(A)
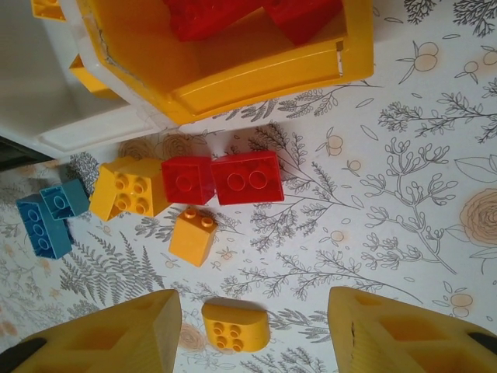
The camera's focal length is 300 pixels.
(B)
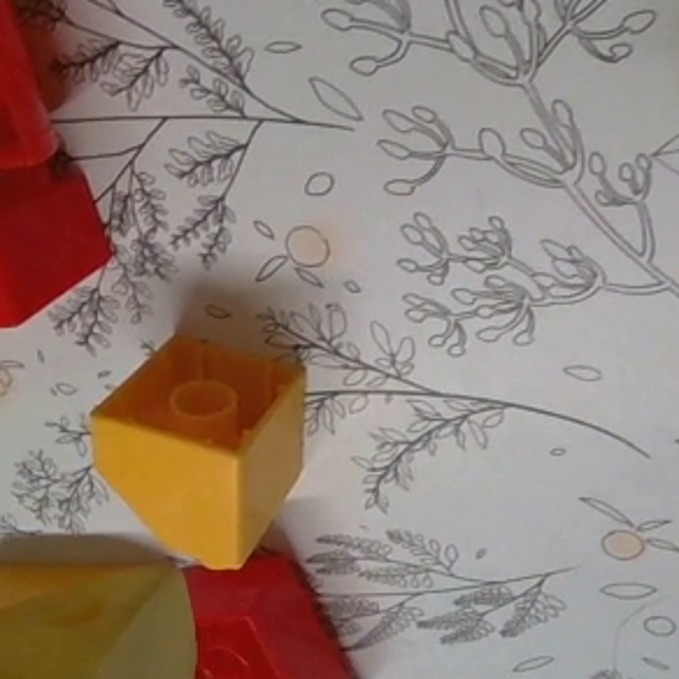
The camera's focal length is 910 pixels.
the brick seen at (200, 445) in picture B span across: 0.044 metres
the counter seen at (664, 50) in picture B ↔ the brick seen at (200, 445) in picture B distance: 0.107 metres
